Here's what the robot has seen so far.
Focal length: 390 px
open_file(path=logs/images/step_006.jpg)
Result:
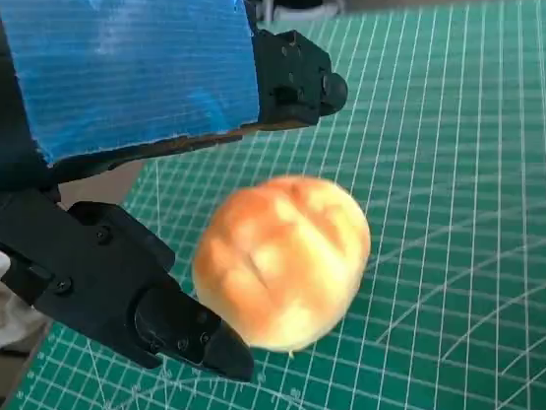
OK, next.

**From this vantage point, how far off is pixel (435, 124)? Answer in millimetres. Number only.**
217

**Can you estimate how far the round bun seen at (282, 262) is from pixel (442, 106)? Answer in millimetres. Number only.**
145

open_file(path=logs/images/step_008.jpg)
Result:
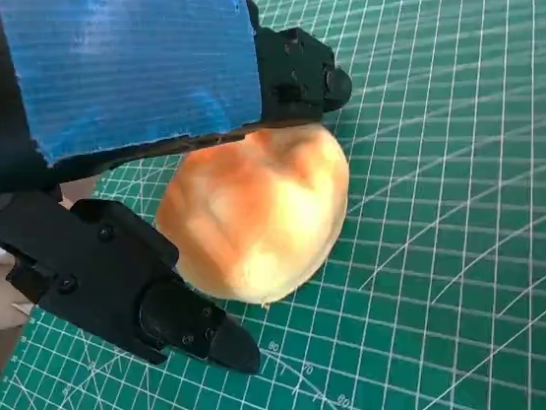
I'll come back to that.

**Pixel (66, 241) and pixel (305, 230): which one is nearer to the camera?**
pixel (66, 241)

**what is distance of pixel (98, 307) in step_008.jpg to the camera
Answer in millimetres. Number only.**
80

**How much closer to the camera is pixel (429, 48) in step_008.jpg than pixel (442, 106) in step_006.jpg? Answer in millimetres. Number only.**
34

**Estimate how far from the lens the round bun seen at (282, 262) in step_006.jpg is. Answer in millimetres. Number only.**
142

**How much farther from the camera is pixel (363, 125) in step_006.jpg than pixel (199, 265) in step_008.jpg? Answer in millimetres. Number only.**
98

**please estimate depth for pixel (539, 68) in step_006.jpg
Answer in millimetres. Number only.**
218

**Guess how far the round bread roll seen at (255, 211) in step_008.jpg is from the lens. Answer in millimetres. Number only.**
125

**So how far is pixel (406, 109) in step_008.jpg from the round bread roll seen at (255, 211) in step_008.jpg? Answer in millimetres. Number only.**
95

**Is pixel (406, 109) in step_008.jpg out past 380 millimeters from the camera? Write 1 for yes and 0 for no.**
0

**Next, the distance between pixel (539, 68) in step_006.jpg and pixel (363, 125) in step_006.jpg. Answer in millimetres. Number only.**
100

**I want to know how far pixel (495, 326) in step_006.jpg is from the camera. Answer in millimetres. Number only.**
154

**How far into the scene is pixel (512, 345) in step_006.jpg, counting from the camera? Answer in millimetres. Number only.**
149

